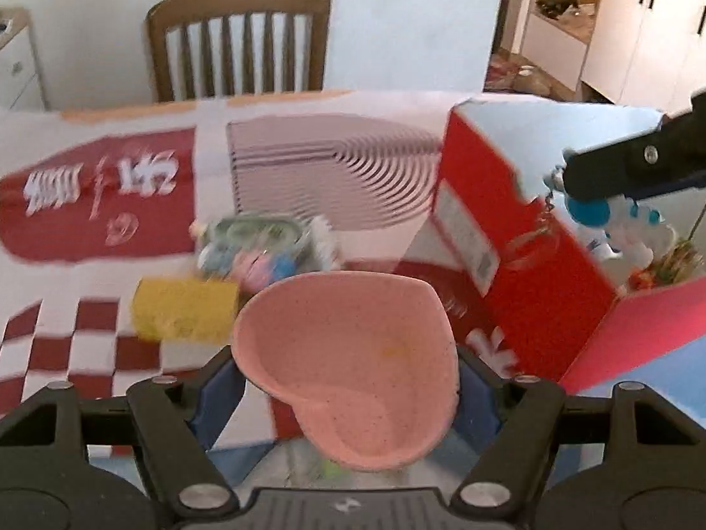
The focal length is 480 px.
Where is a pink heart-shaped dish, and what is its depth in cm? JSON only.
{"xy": [359, 350], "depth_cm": 14.4}
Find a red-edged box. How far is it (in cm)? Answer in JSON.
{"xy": [575, 329], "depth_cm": 24.7}
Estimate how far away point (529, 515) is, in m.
0.055
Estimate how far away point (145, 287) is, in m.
0.298
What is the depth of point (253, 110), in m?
0.551
